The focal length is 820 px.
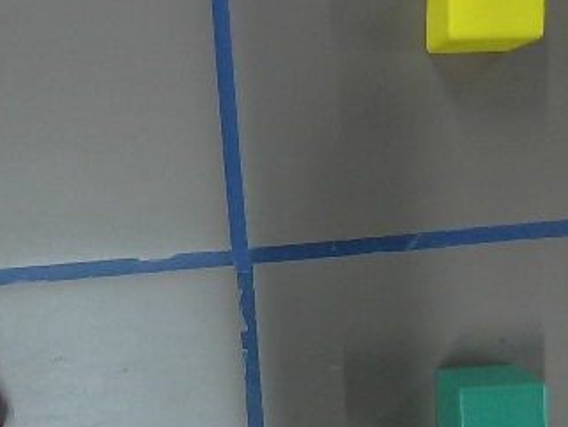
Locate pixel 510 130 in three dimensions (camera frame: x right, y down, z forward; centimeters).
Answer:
(13.2, -4.8, 50.8)

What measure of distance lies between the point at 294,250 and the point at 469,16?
160mm

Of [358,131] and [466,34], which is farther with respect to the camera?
[358,131]

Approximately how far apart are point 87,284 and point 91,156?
7.7 centimetres

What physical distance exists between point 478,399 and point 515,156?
0.15 m

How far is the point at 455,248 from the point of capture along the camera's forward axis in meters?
0.51

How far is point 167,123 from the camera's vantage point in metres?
0.49

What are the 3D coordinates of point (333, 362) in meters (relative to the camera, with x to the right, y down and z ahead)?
(0.031, 0.092, 0.506)

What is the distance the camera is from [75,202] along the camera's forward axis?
1.595 ft

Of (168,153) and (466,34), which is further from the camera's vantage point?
(168,153)

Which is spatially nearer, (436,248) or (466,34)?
(466,34)

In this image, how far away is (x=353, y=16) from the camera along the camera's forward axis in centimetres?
49.5

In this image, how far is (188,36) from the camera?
48.7 centimetres

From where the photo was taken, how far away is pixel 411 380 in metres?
0.51

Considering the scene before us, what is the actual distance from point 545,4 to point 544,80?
0.04 metres

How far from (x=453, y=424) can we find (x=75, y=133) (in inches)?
11.03

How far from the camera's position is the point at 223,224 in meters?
0.49

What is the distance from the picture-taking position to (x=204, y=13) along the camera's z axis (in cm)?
48.7

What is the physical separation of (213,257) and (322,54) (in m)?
0.14

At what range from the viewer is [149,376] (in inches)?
19.55

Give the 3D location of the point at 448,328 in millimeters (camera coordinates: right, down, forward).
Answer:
(100, 71, 511)
